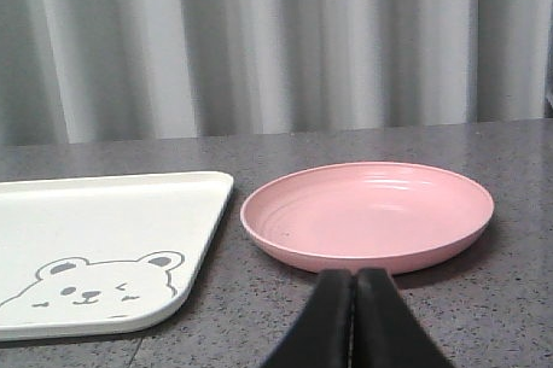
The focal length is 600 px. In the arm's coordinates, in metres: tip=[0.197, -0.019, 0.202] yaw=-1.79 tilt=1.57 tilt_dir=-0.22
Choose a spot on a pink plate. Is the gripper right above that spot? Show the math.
Pink plate: at (399, 217)
Going straight down, the gripper lands: below the image
Gap right in the image: about 0.034 m
Gap up in the image: about 0.346 m
Image right, in the arm's axes = (cos(yaw), sin(yaw)) = (cos(-1.79), sin(-1.79)) = (-0.217, -0.976)
Image up, in the arm's axes = (-sin(yaw), cos(yaw)) = (0.976, -0.217)
Move = gap right * image right + gap up * image up = 0.034 * (-0.217, -0.976) + 0.346 * (0.976, -0.217) = (0.330, -0.108) m
Target = tip + move = (0.197, -0.019) + (0.330, -0.108) = (0.527, -0.127) m
Length of the move = sqrt(0.330^2 + (-0.108)^2) = 0.347 m
Lined up (within 0.02 m)? 0.347 >= 0.02, so no
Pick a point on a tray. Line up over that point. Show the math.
Tray: at (74, 255)
Going straight down, the gripper lands: below the image
Gap right in the image: about -0.218 m
Gap up in the image: about 0.308 m
Image right, in the arm's axes = (cos(yaw), sin(yaw)) = (cos(-1.79), sin(-1.79)) = (-0.217, -0.976)
Image up, in the arm's axes = (-sin(yaw), cos(yaw)) = (0.976, -0.217)
Move = gap right * image right + gap up * image up = -0.218 * (-0.217, -0.976) + 0.308 * (0.976, -0.217) = (0.348, 0.146) m
Target = tip + move = (0.197, -0.019) + (0.348, 0.146) = (0.545, 0.127) m
Length of the move = sqrt(0.348^2 + 0.146^2) = 0.377 m
Lined up already (within 0.02 m)? 0.377 >= 0.02, so no
